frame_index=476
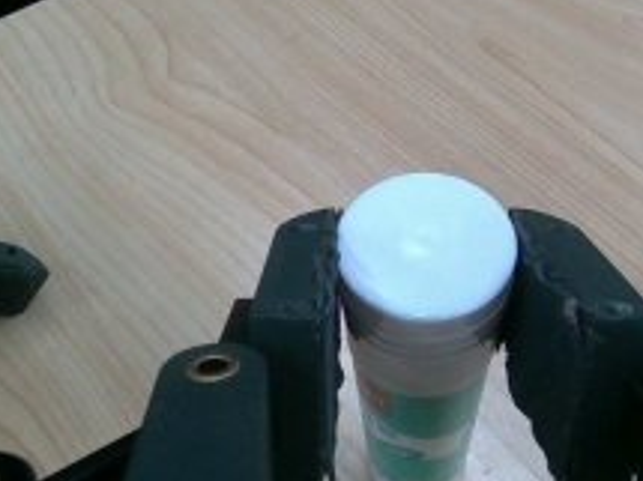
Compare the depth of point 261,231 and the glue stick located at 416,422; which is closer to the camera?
glue stick located at 416,422
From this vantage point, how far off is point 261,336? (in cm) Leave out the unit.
7.2
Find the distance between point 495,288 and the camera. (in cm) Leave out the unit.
7.6
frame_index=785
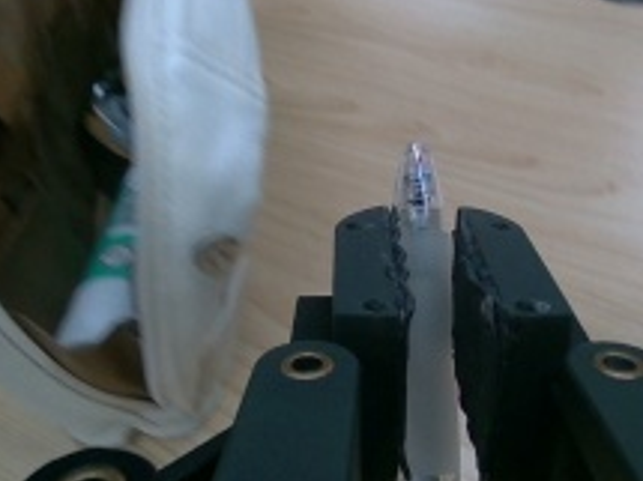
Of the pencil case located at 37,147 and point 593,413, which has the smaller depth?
point 593,413
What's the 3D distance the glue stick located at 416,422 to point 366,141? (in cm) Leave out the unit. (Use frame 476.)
15.2
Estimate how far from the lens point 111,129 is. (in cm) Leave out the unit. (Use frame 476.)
25.1
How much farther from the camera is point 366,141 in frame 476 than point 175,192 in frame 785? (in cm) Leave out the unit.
9.3
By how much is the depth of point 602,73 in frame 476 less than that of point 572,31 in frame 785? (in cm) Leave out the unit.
7.8
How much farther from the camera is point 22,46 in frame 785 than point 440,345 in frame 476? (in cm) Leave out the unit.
14.4
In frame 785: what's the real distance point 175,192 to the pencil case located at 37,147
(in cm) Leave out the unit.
10.0
